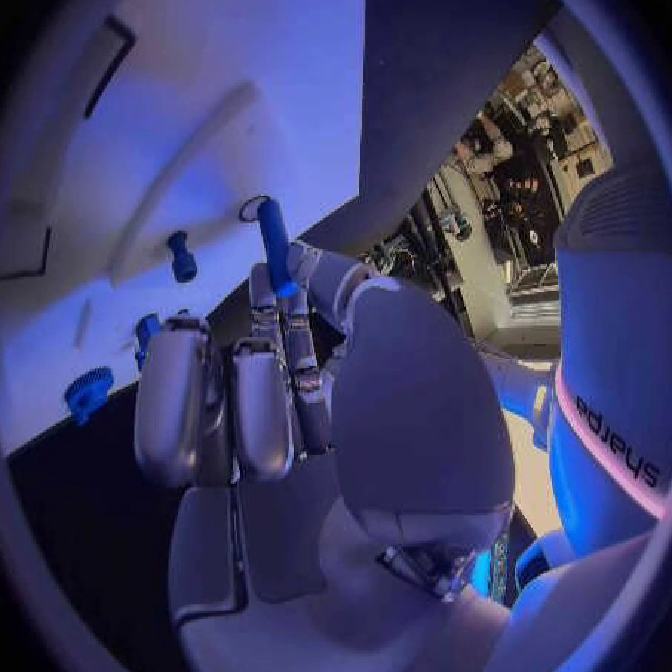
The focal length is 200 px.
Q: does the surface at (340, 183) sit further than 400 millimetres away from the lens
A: No.
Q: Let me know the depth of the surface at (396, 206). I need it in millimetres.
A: 340 millimetres.
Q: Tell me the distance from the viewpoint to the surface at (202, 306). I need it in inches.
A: 7.7 inches.
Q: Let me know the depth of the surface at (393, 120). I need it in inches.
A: 4.4 inches.
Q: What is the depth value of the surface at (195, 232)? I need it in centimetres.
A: 9.3 centimetres.
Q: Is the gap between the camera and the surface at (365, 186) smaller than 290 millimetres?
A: Yes.
